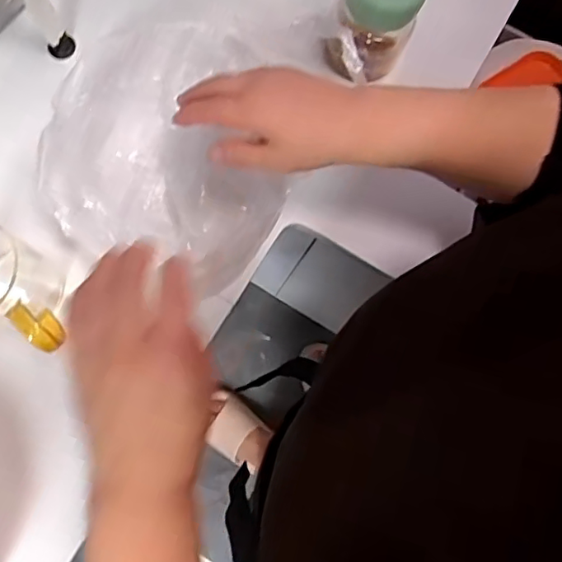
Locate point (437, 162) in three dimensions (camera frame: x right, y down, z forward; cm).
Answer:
(11.2, -8.6, 40.4)

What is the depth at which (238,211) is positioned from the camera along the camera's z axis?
0.50 metres

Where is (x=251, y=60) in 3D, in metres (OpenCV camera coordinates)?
(-0.029, -0.224, 0.546)

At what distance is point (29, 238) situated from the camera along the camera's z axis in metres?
0.52

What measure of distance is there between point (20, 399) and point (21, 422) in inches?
0.80

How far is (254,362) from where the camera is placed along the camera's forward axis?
126.8cm

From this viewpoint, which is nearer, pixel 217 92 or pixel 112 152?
pixel 217 92

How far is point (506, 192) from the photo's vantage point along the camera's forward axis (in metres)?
0.42

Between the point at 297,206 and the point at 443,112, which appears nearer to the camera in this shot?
the point at 443,112

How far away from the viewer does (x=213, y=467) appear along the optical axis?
4.118 ft

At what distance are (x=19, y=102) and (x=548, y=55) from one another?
2.246 feet

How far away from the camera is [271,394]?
4.053 ft

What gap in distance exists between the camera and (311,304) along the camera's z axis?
107.7 centimetres

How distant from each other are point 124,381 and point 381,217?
324 mm

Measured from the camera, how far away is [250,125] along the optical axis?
387 mm

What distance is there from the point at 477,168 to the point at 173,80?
11.07 inches

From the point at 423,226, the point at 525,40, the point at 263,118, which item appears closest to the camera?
the point at 263,118

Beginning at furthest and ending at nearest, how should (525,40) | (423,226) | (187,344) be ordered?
(525,40)
(423,226)
(187,344)

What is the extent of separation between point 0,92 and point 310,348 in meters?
0.91

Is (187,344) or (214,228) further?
(214,228)

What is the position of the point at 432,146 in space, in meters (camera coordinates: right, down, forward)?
(0.106, -0.096, 0.395)

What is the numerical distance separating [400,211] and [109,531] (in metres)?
0.37

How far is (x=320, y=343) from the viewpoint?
4.230 feet
